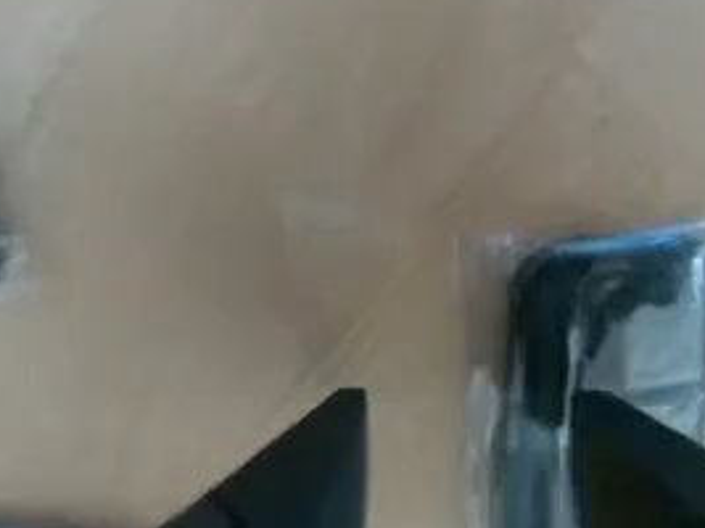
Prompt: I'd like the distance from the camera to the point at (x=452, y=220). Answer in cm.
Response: About 10.7 cm.

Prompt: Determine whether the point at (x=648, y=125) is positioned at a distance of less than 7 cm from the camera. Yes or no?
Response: No.

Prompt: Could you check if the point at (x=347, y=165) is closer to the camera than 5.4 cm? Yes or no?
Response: No.

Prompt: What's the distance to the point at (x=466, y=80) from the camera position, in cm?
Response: About 10.1 cm from the camera.

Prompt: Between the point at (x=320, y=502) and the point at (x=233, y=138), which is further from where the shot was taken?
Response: I think the point at (x=233, y=138).

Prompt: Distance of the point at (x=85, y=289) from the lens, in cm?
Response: 11.0 cm.

